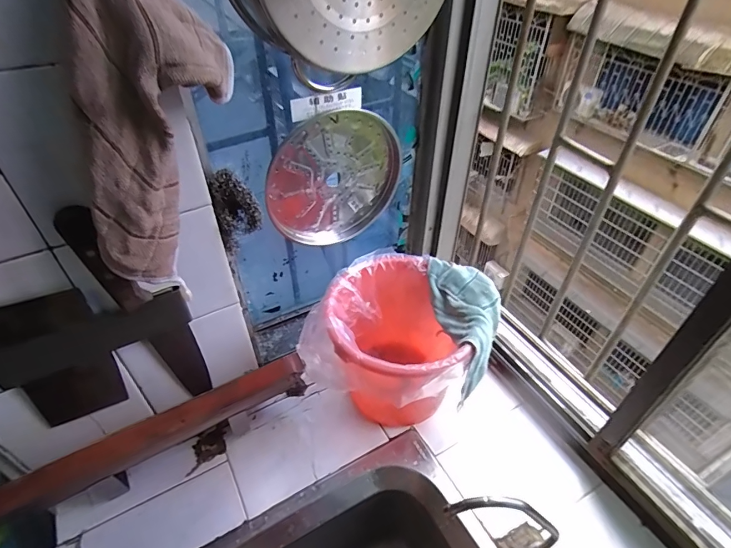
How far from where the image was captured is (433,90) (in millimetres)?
643

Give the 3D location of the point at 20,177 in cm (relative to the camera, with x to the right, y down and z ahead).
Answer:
(-31.0, -8.7, 37.8)

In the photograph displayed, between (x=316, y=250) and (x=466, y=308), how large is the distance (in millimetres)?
286

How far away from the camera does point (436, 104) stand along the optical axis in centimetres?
65.7

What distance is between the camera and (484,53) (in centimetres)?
62.9

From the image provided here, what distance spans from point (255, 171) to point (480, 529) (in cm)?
57.1

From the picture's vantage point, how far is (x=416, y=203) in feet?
2.582

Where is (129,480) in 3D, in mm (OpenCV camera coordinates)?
(-337, 294, 600)

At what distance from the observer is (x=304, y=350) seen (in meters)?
0.631

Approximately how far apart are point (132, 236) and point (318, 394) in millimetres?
424

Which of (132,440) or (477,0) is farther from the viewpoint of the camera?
(477,0)

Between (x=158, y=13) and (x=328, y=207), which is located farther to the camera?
(x=328, y=207)

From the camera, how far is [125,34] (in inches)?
12.39

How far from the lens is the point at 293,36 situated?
431mm

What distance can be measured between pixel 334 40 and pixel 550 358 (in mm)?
586

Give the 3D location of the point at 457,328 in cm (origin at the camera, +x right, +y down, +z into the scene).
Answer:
(12.9, 7.6, 58.6)

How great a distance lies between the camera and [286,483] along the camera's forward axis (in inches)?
23.46

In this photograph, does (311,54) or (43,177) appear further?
(311,54)

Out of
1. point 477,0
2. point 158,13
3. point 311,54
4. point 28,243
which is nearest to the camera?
point 158,13

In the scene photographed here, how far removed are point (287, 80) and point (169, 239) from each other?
0.291m

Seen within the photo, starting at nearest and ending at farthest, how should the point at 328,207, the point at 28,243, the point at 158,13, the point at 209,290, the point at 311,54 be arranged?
the point at 158,13, the point at 28,243, the point at 311,54, the point at 209,290, the point at 328,207

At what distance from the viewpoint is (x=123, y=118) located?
0.321 m

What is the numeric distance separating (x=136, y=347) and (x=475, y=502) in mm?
409
